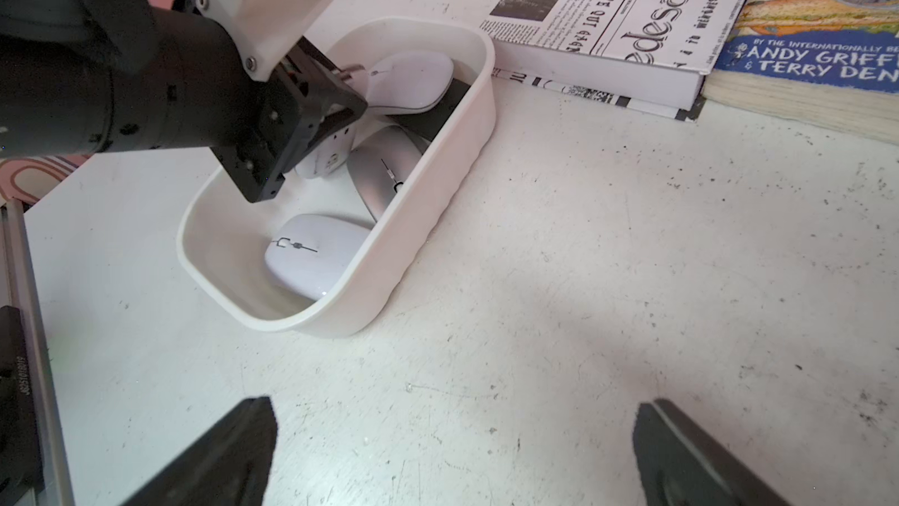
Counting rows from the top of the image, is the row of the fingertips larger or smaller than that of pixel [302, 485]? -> smaller
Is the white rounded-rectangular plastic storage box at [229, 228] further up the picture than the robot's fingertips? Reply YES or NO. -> YES
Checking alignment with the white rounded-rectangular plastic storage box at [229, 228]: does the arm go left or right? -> left
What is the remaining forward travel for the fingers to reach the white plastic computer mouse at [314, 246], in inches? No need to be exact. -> approx. 7 inches
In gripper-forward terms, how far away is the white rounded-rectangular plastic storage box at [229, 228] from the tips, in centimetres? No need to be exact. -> approx. 20 centimetres
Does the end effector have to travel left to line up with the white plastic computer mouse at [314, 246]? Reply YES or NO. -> YES
